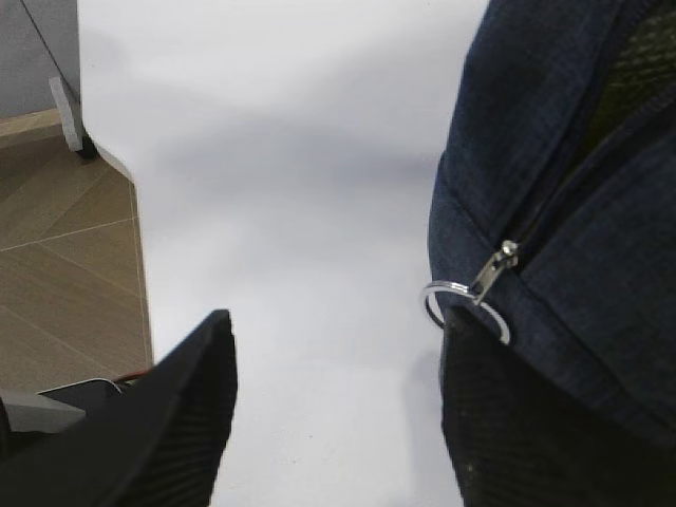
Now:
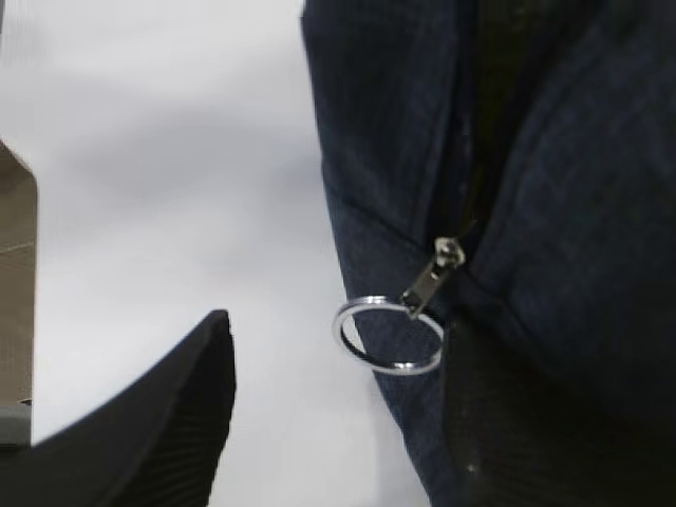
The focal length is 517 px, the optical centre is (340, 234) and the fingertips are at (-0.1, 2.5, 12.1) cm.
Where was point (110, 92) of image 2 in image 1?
[190, 101]
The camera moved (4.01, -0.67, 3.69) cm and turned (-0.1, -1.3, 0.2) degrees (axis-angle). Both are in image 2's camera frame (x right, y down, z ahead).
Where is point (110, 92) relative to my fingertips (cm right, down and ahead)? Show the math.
Same point in image 1: (190, 101)
Lens distortion: small
Without the rotation = (190, 101) rotated by (0.1, 1.3, -0.2) degrees = (202, 101)
Shift in x = 202 - 110 = 92 px
Pixels from centre = 202 - 340 = -138 px
Depth = (focal length * move right - pixels from centre * move ahead) / shift = (517 * 4.01 - (-138) * 3.69) / 92 = (2073.17 - (-509.22)) / 92 = 2582.39 / 92 = 28.1 cm
Right of the camera ≈ -12.3 cm
Down from the camera ≈ -7.6 cm
From the fingertips = (right, down, depth) - fingertips = (-12.3, -7.6, 28.1) - (-0.1, 2.5, 12.1) = (-12.2, -10.1, 16.0) cm
Between the fingers? no
